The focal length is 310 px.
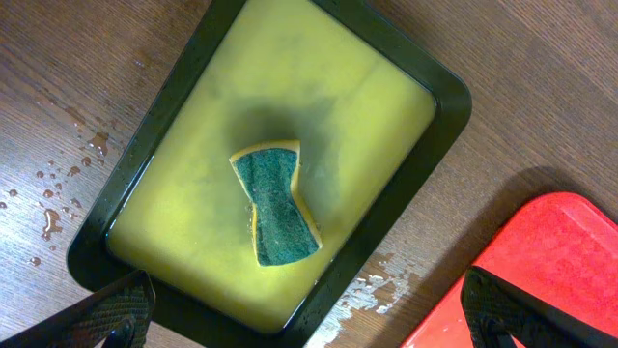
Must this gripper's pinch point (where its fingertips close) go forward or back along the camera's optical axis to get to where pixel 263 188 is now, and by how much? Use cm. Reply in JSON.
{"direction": "forward", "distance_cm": 13.9}

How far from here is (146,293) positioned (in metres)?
0.093

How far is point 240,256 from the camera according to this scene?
27.0 centimetres

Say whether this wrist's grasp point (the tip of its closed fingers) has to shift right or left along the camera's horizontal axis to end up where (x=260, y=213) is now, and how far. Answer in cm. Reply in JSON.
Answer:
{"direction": "left", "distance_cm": 3.7}

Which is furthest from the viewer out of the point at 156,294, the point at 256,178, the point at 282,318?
the point at 282,318

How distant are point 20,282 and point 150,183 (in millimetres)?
141

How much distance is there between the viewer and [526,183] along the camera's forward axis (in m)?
0.287

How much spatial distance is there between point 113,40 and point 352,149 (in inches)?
7.96

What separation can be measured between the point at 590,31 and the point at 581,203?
150 millimetres

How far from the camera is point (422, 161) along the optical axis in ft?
0.803

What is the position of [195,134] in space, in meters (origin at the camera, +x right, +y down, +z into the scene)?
(-0.090, -0.031, 0.247)

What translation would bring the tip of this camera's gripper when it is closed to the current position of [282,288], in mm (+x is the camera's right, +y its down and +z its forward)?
(-24, 67, 184)

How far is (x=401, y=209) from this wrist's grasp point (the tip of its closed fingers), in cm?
16.0

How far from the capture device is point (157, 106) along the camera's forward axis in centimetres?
21.6

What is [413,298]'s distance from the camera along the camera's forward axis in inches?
11.71

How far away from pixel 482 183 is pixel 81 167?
34.0 centimetres

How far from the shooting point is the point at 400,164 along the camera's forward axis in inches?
10.52

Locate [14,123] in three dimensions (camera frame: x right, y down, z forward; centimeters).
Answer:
(-22.5, -3.9, 23.6)

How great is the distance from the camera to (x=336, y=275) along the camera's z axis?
0.866ft

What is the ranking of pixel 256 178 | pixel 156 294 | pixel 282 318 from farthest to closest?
pixel 282 318 → pixel 156 294 → pixel 256 178

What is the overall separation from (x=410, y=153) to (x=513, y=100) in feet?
0.342

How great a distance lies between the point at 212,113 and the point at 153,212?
0.310 feet

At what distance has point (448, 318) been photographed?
11.94 inches

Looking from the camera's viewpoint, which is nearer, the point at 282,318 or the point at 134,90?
the point at 134,90

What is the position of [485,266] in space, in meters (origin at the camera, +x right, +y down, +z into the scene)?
(0.167, 0.087, 0.296)

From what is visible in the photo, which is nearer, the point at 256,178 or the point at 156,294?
the point at 256,178

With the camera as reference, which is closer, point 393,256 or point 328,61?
point 328,61
